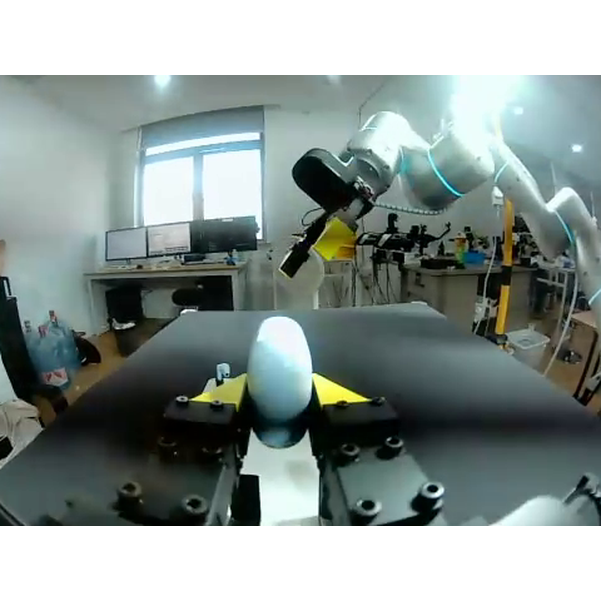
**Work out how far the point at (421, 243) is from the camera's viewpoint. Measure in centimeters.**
172 centimetres

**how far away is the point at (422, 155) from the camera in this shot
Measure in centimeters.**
35 centimetres

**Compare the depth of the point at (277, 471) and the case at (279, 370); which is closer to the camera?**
the case at (279, 370)

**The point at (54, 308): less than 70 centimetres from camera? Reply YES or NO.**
NO

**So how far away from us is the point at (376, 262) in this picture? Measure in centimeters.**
221 centimetres

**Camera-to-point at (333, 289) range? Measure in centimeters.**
255 centimetres

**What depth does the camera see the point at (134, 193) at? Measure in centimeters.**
243 centimetres

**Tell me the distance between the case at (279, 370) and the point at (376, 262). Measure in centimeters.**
226 centimetres

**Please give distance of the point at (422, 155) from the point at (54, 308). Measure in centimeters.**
270 centimetres

